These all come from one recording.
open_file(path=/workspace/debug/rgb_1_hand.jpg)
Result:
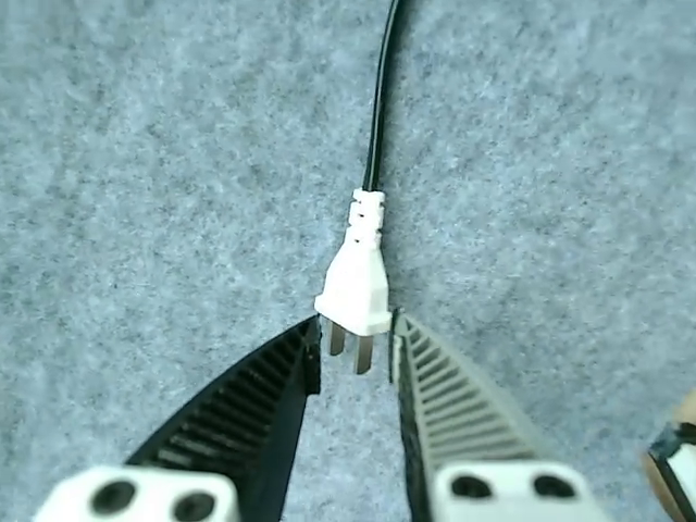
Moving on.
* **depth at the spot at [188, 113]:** 13.2 cm
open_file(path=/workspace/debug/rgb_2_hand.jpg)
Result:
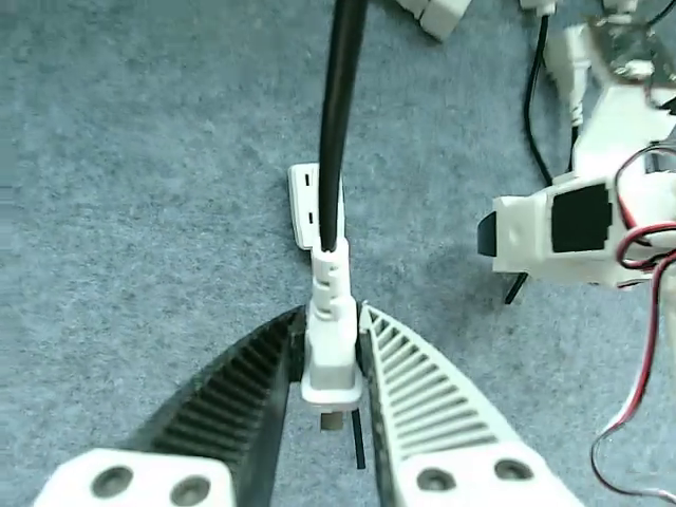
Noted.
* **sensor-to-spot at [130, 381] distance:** 27.7 cm
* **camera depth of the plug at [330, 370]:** 11.9 cm
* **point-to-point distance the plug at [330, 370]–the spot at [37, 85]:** 25.1 cm
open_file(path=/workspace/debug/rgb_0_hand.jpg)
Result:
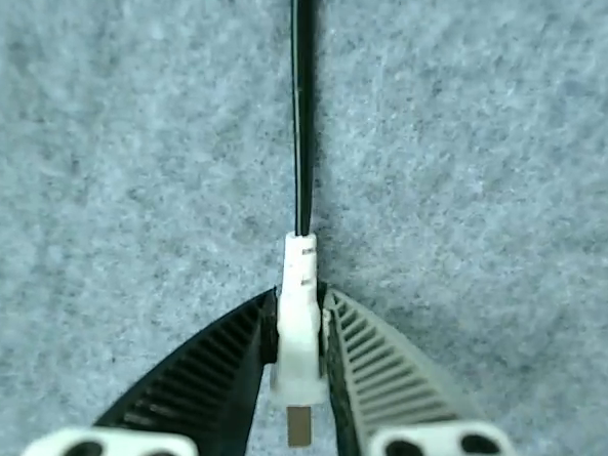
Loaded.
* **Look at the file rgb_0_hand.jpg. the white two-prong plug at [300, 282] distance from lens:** 11.5 cm
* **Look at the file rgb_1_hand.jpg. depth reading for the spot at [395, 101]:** 13.0 cm
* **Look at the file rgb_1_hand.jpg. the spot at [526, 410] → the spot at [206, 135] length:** 13.7 cm
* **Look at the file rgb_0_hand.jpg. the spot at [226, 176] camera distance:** 11.1 cm
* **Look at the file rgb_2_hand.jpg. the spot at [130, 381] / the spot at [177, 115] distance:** 15.7 cm
